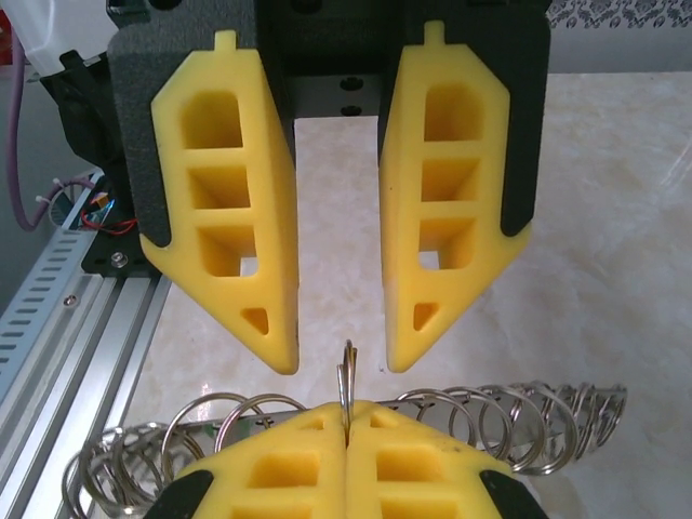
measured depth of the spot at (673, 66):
24.5 in
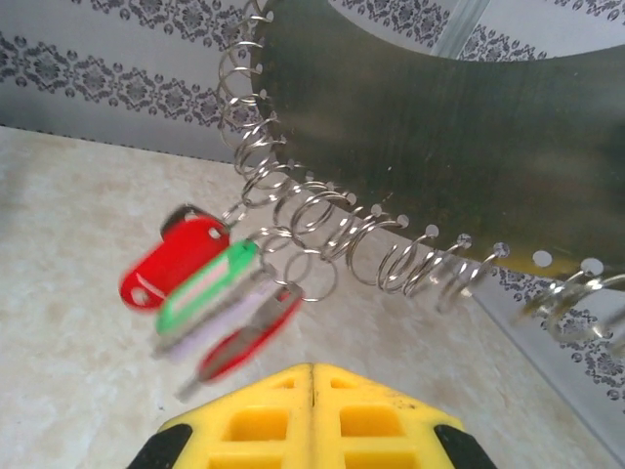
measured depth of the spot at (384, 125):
4.5 in
